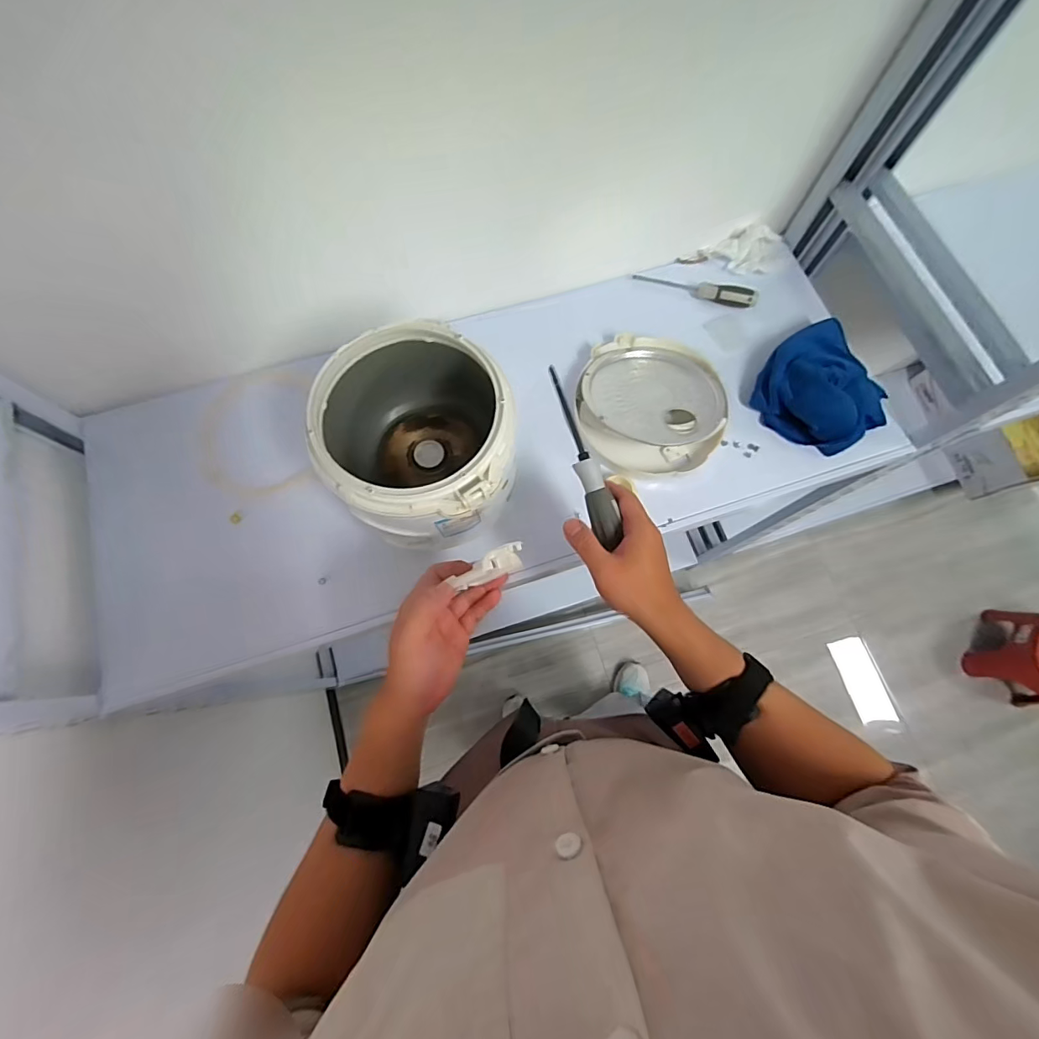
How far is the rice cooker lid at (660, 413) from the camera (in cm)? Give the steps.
Edge pixels: (575, 405), (728, 405)
Actual size across the line of sight ≈ 20.9 cm
Apparent size = 728 − 575 = 153 px
Focal length ≈ 470 px
Distance from the camera = focal length × actual size ÷ apparent size = 470 × 20.9 ÷ 153 = 64.2 cm
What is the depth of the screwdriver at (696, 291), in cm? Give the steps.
Edge pixels: (632, 278), (757, 292)
Actual size across the line of sight ≈ 19.6 cm
Apparent size = √((757 − 632)² + (292 − 278)²) = 126 px
Distance from the camera = focal length × actual size ÷ apparent size = 470 × 19.6 ÷ 126 = 73.1 cm
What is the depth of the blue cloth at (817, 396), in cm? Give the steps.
Edge pixels: (781, 342), (849, 448)
Actual size across the line of sight ≈ 17.3 cm
Apparent size = √((849 − 781)² + (448 − 342)²) = 126 px
Distance from the camera = focal length × actual size ÷ apparent size = 470 × 17.3 ÷ 126 = 64.5 cm
